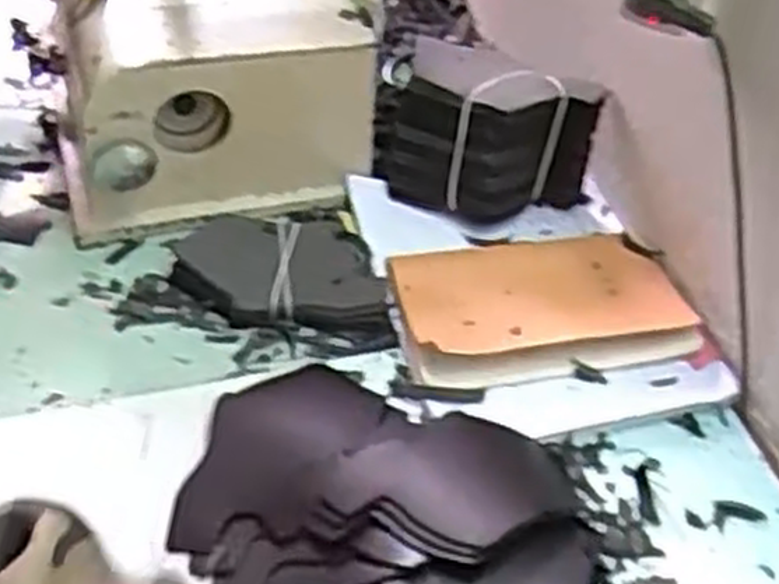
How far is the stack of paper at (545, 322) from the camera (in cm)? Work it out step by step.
Edge pixels: (401, 343), (692, 308)
Actual size ~ 21.6 cm
Apparent size = sqrt((692 - 401)**2 + (343 - 308)**2) = 293 px
Focal length ~ 1050 px
Depth = focal length * actual size / apparent size = 1050 * 21.6 / 293 = 77.4 cm
